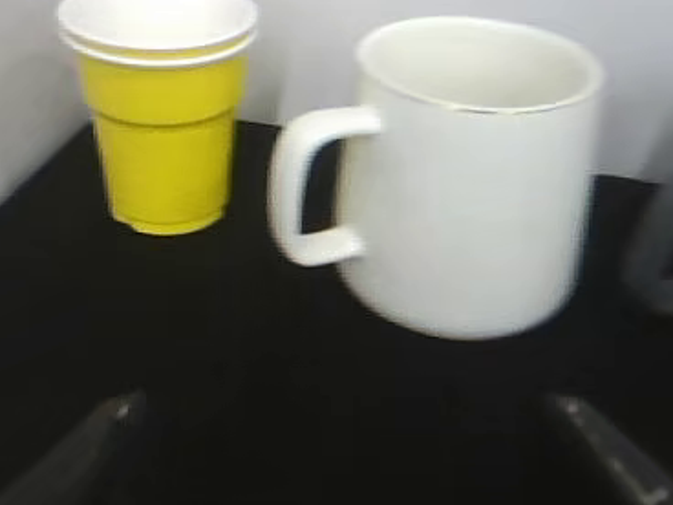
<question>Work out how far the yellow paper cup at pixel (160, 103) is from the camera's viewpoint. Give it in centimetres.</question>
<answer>31.3 cm.</answer>
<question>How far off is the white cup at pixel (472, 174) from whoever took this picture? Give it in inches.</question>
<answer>10.6 in.</answer>
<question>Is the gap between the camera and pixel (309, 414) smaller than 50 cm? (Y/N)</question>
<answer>Y.</answer>
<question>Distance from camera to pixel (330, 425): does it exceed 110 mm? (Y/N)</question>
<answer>Y.</answer>
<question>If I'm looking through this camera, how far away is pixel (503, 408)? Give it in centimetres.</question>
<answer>27.6 cm.</answer>
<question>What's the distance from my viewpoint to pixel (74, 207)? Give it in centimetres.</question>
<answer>35.6 cm.</answer>
